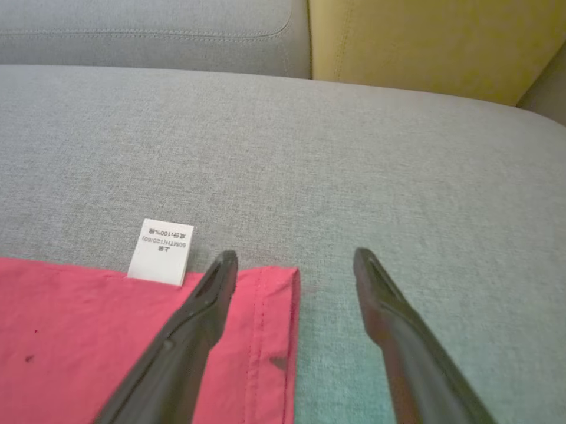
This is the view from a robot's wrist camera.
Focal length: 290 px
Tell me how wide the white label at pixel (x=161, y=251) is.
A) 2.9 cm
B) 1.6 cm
A
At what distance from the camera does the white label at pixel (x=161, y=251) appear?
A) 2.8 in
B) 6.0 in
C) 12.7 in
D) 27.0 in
B
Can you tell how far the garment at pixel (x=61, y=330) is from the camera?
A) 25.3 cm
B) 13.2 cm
B
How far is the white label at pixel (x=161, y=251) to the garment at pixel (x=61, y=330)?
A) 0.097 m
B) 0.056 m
B
